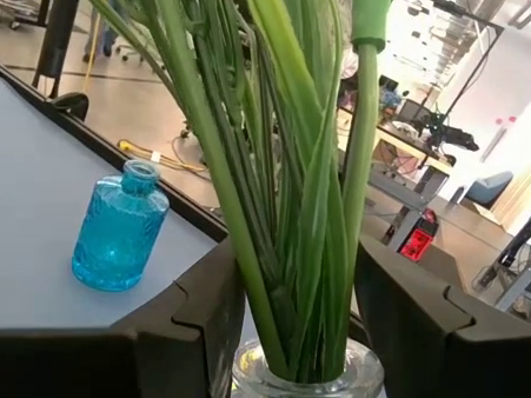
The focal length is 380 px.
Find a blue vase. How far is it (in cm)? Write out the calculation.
Pixel: (119, 227)
Edge pixels: (95, 289), (146, 162)
Size in pixels = √((146 - 95)² + (289 - 162)²) = 137 px
Actual size ≈ 11.7 cm
Depth = focal length × actual size / size in pixels = 380 × 11.7 / 137 = 32.5 cm
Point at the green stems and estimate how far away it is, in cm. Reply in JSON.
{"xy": [290, 186], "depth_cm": 9.2}
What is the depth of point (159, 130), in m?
3.123
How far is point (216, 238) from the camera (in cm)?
48.8
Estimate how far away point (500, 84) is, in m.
3.675
